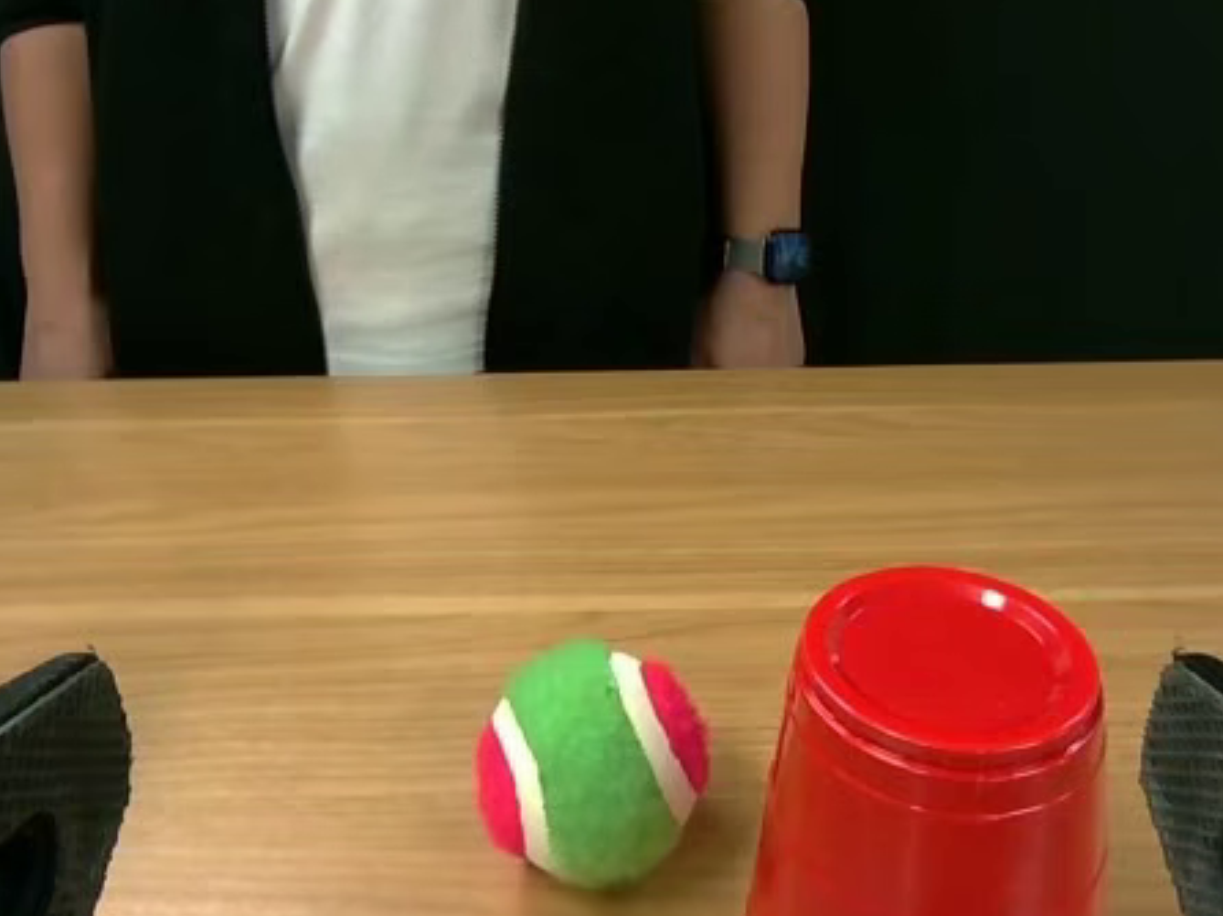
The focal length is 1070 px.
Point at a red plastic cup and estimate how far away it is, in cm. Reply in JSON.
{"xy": [936, 843], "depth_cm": 19.8}
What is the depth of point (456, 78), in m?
0.637
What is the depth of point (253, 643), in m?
0.417
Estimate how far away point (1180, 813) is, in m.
0.088
